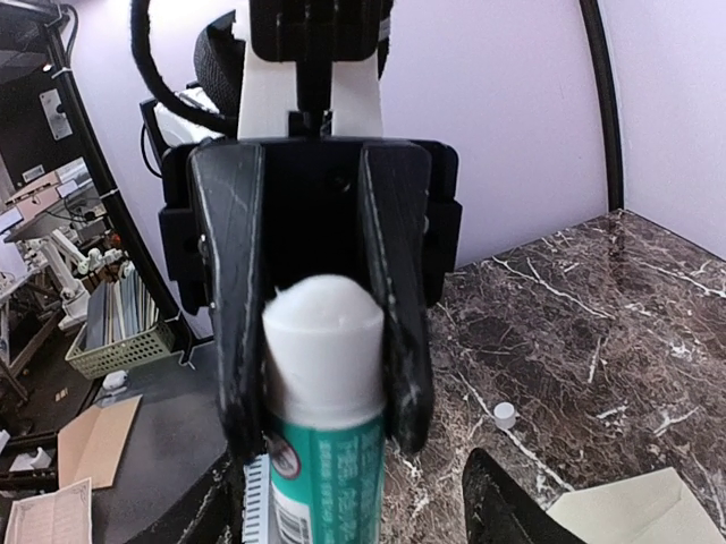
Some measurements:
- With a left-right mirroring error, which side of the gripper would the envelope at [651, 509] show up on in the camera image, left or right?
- left
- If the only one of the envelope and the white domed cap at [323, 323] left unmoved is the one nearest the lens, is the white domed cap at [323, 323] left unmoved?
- yes
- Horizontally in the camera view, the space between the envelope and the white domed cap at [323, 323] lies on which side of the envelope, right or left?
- left
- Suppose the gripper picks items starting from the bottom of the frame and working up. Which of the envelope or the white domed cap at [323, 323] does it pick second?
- the white domed cap
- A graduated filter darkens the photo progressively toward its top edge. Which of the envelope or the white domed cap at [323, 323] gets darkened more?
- the white domed cap
